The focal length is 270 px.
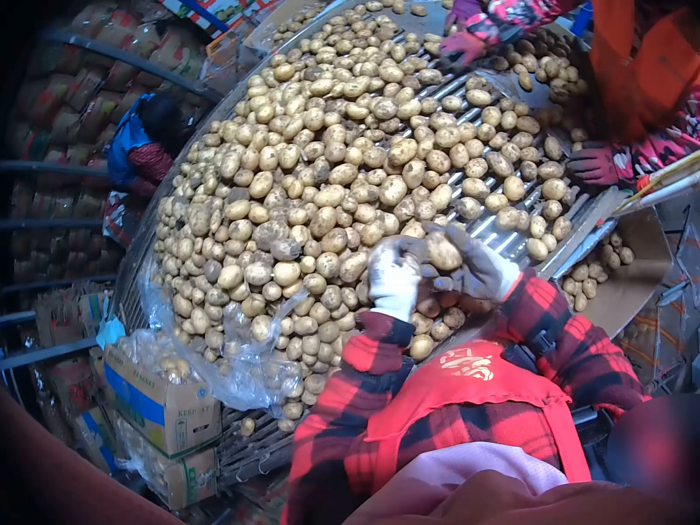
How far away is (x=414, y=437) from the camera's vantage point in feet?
0.720

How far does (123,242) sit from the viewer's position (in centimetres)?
180.5

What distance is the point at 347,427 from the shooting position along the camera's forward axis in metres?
0.334

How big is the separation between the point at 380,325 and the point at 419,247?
0.432 ft

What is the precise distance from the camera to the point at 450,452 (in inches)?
5.55

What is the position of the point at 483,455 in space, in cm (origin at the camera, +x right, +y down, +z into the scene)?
(8.8, 13.2, 13.1)

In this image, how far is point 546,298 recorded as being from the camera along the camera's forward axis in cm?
30.7

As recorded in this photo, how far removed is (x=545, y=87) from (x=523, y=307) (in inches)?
24.40

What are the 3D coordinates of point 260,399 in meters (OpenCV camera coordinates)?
(-0.220, 0.321, 0.554)

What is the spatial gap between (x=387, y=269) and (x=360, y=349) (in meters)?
0.121

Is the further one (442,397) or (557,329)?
(557,329)

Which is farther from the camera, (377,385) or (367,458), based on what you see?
(377,385)

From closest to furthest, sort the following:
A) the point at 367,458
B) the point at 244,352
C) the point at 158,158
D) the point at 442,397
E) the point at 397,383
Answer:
the point at 367,458 → the point at 442,397 → the point at 397,383 → the point at 244,352 → the point at 158,158

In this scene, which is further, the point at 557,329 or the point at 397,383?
the point at 397,383

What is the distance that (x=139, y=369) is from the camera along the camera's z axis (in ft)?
1.961

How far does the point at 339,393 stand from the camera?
1.185 ft

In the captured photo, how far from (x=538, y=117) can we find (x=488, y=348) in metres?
0.538

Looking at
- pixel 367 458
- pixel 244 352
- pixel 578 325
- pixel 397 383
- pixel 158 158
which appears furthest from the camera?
pixel 158 158

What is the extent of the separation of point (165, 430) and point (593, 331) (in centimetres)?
98.4

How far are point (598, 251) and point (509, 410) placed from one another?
0.778m

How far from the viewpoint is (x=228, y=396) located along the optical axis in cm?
59.0

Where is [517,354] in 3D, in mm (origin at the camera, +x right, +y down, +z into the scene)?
(259, 144, 342)

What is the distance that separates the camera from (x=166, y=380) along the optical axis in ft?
1.904
